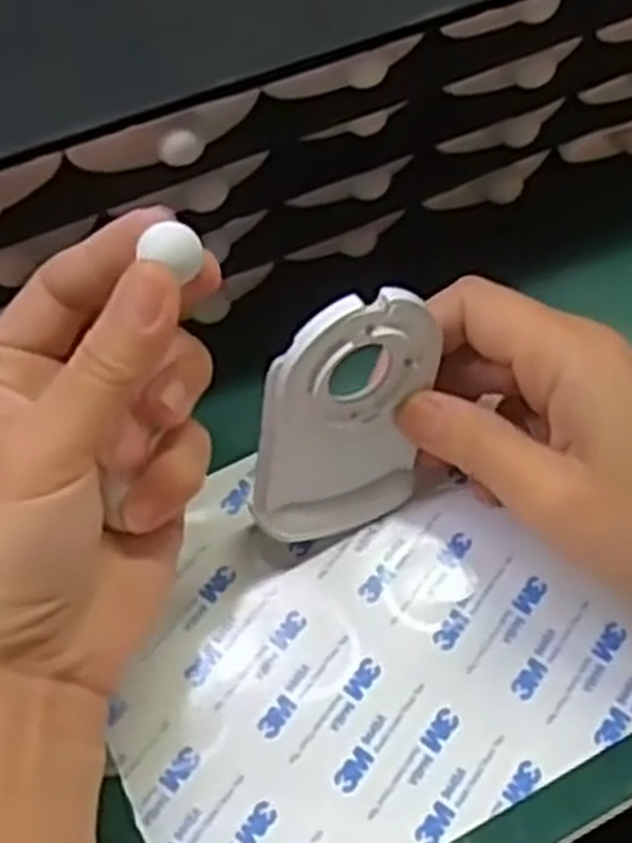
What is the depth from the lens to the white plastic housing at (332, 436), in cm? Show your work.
Opposite edges: (383, 287), (330, 535)
Actual size across the line of sight ≈ 7.6 cm
Size in pixels = sqrt((383 - 330)^2 + (535 - 287)^2) = 254 px
Focal length ≈ 1010 px
Distance = focal length * actual size / size in pixels = 1010 * 7.6 / 254 = 30.2 cm
